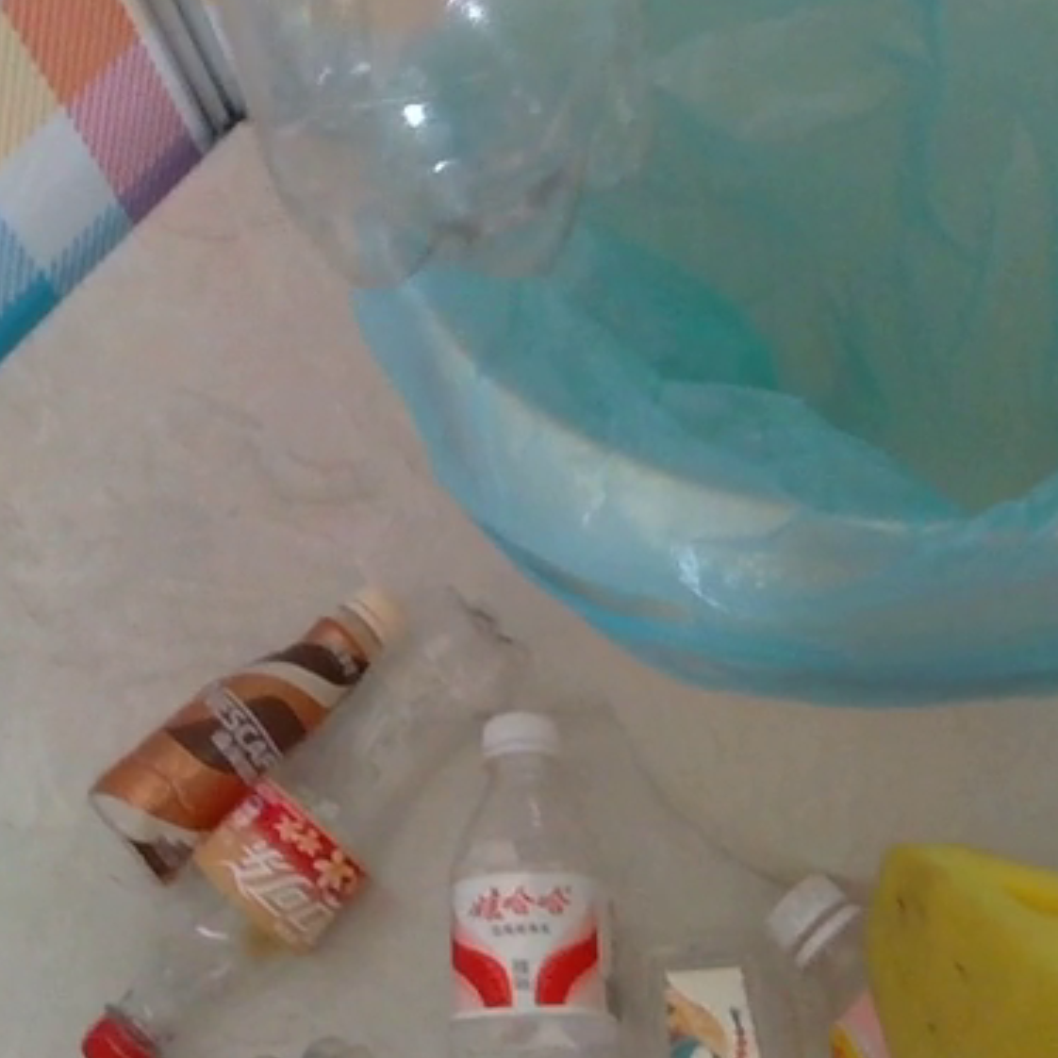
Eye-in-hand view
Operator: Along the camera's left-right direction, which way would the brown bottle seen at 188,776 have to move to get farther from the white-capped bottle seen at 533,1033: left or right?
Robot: left
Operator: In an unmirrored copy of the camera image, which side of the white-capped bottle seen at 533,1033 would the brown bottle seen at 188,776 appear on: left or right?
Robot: left
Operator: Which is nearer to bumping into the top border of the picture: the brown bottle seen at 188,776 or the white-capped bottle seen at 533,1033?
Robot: the brown bottle
